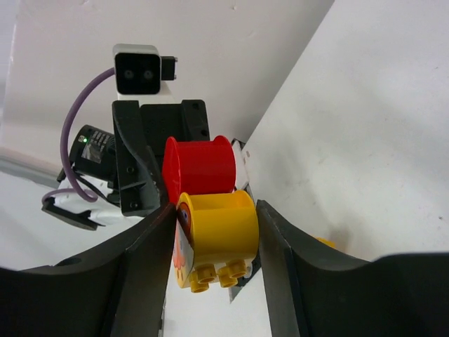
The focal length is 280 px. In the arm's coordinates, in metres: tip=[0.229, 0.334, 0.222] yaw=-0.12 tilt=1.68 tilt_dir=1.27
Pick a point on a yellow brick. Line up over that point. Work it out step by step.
Yellow brick: at (219, 232)
Spot straight below the gripper: (443, 299)
Gap right in the image ≈ 0.011 m, ignoring height (the point only appears left of the landing spot because of the viewpoint)
Gap up in the image ≈ -0.028 m, ignoring height (the point only appears above the landing spot because of the viewpoint)
Image right, in the arm's axes = (cos(yaw), sin(yaw)) = (cos(-0.12), sin(-0.12)) = (0.993, -0.120)
Image up, in the arm's axes = (-sin(yaw), cos(yaw)) = (0.120, 0.993)
Move = gap right · image right + gap up · image up = 0.011 · (0.993, -0.120) + (-0.028) · (0.120, 0.993) = (0.008, -0.029) m
Goal = tip + move = (0.229, 0.334) + (0.008, -0.029) = (0.237, 0.305) m
Length of the move = √(0.008² + (-0.029)²) = 0.030 m
Lined up already (within 0.02 m)? 0.030 ≥ 0.02, so no
